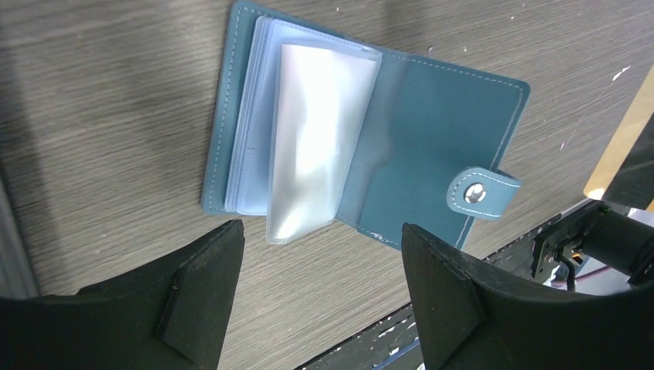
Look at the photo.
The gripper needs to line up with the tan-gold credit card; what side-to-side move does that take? right: 9.9 cm
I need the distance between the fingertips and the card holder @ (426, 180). 6.6 cm
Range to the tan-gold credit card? 10.8 cm
